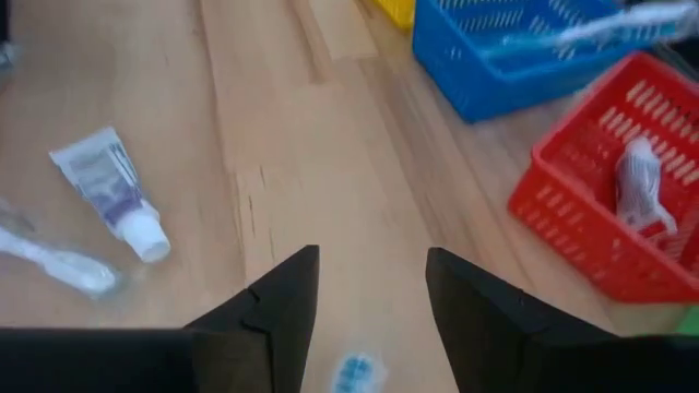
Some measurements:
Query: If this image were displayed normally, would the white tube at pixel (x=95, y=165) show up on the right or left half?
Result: Left
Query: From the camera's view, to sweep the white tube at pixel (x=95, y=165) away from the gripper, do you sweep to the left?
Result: Yes
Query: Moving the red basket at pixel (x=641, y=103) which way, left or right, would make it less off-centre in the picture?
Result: Left
